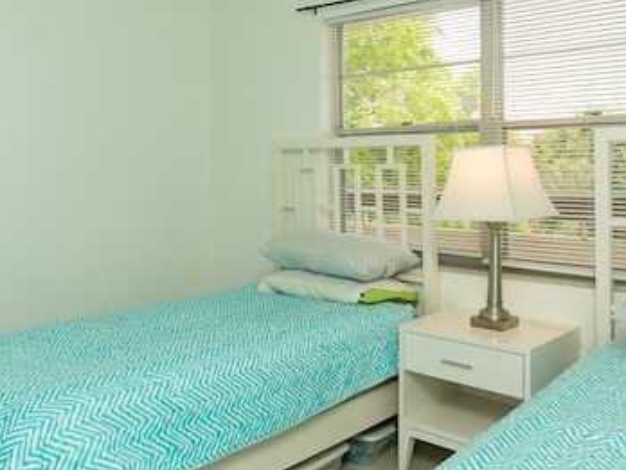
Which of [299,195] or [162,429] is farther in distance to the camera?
[299,195]

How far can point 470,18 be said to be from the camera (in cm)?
288

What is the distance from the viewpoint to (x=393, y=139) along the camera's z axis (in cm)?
310

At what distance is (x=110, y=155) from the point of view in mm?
3600

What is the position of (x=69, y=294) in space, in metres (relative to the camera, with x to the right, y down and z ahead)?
(-1.21, 0.28, 3.49)

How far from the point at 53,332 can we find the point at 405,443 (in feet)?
4.49

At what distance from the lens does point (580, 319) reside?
262cm

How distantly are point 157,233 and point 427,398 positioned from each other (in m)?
1.80

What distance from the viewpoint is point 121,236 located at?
3.68 m

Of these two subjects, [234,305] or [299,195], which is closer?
[234,305]

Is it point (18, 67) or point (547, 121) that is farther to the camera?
point (18, 67)

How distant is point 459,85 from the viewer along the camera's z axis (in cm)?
296

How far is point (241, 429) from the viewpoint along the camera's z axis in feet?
7.04

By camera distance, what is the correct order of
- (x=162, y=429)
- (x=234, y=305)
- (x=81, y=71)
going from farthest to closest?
(x=81, y=71)
(x=234, y=305)
(x=162, y=429)

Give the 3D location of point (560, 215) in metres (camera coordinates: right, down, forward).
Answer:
(0.99, -0.08, 2.68)

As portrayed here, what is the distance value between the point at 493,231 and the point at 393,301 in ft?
1.93

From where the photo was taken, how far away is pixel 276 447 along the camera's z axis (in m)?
2.36

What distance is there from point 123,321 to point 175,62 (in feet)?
5.80

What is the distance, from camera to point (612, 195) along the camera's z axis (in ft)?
8.13

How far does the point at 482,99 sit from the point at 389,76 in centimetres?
56

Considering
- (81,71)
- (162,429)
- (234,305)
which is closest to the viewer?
(162,429)

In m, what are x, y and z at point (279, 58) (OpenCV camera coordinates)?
(-0.18, -0.97, 3.63)

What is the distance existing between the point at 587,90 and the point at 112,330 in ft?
6.59
